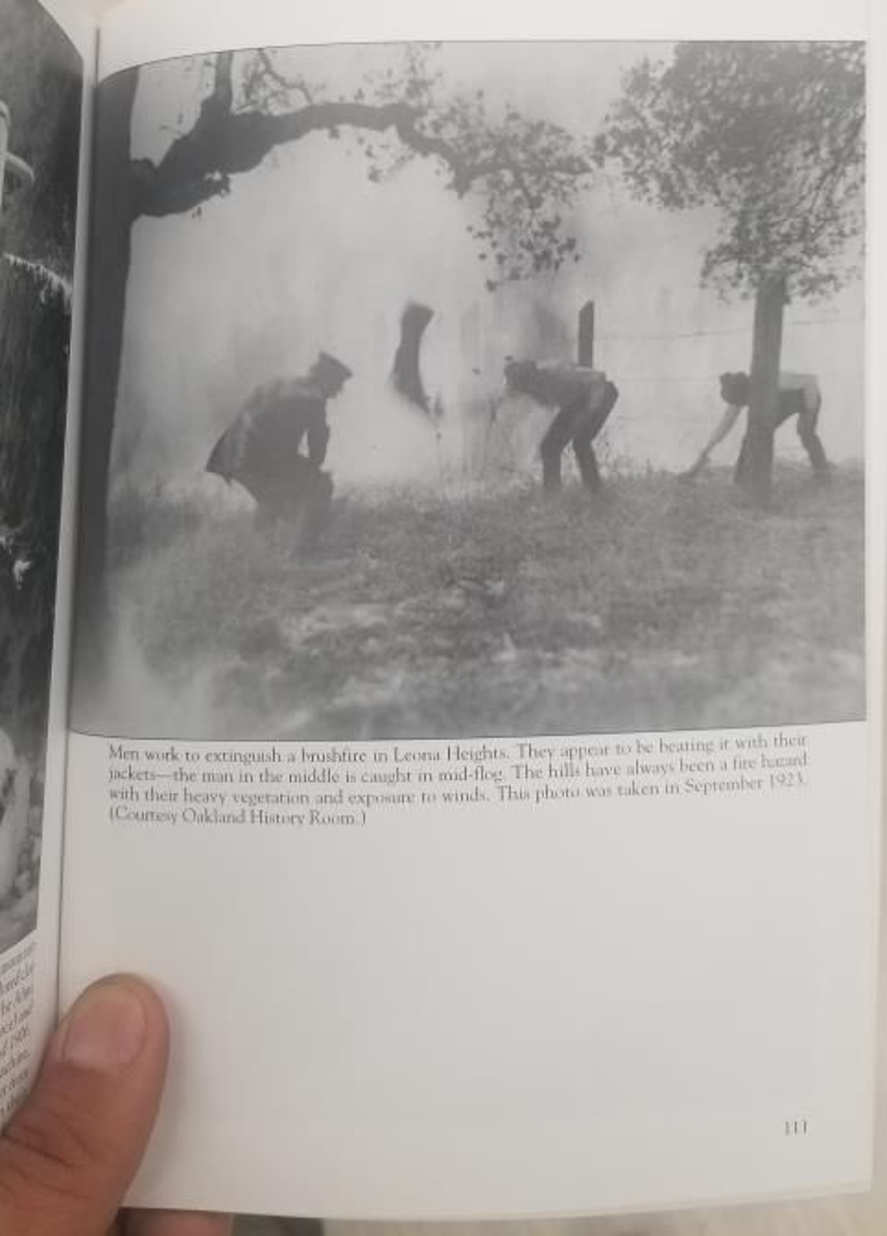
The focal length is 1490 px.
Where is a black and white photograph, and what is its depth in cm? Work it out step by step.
Location: (478, 395)
Opposite edges: (87, 462), (862, 329)
Size in pixels = √((862 − 87)² + (462 − 329)²) = 786 px
Real size ≈ 15.3 cm
Distance from the camera = focal length × real size / size in pixels = 1490 × 15.3 / 786 = 29.0 cm
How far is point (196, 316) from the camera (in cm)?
29.1
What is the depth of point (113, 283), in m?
0.293
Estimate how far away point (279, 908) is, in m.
0.287
